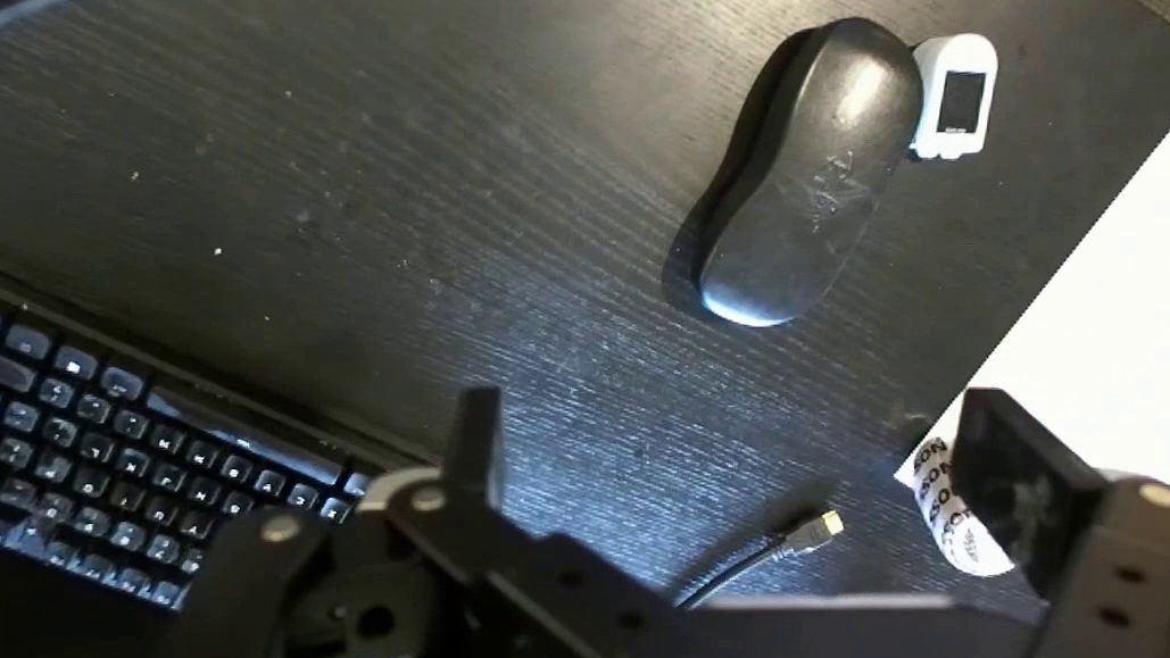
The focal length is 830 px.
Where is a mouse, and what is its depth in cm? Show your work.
Pixel: (793, 209)
Edge pixels: (739, 323), (882, 26)
Apparent span = √((882 − 739)² + (323 − 26)²) = 330 px
Physical span ≈ 17.1 cm
Distance from the camera = focal length × physical span ÷ apparent span = 830 × 17.1 ÷ 330 = 43.0 cm
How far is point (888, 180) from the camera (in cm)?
45.0
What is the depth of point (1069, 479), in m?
0.126
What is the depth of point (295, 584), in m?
0.098
